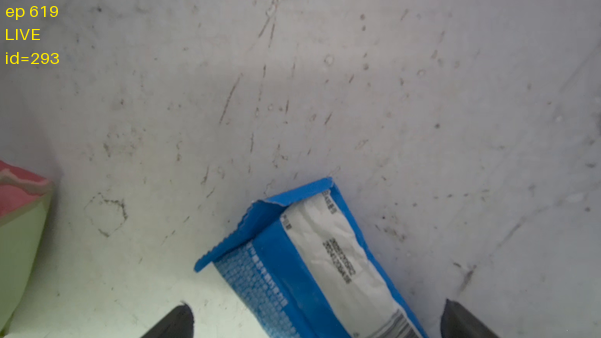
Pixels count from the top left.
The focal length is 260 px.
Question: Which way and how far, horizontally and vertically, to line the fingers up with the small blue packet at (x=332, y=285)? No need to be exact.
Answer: 1 cm to the right, 1 cm up

